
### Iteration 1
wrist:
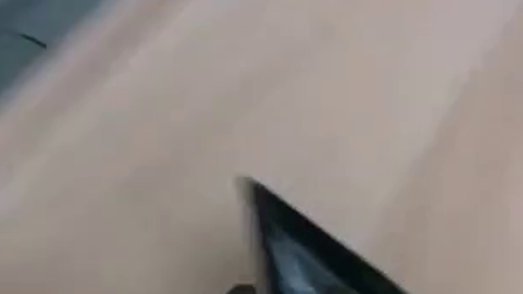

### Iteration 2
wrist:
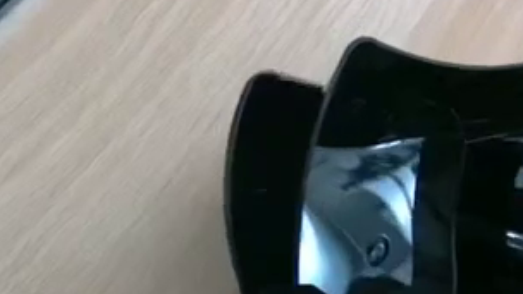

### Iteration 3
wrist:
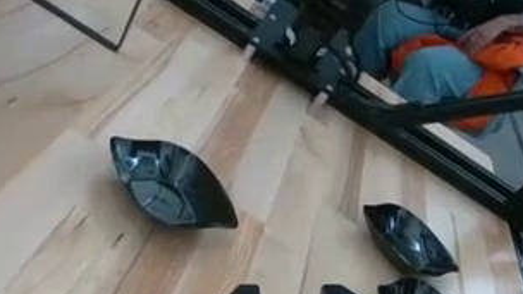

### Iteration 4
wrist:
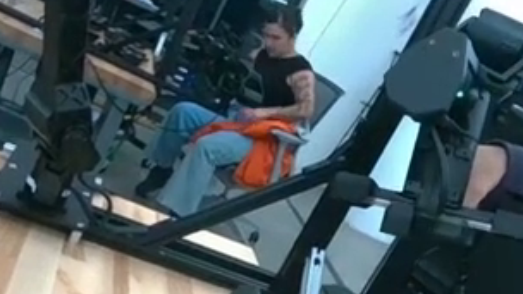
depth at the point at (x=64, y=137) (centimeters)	66.7
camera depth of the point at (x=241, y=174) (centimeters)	257.6
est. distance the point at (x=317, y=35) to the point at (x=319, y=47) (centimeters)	8.3
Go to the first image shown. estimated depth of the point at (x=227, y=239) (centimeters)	14.6
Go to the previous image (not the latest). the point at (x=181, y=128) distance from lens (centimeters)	51.7
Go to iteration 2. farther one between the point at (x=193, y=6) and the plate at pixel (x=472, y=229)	point at (x=193, y=6)
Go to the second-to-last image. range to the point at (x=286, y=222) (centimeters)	48.9
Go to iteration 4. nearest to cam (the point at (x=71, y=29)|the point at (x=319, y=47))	point at (x=71, y=29)
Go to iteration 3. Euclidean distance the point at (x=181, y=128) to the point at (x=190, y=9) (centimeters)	25.8
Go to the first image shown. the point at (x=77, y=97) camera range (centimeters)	13.9
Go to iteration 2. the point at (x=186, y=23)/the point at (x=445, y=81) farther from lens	point at (x=186, y=23)
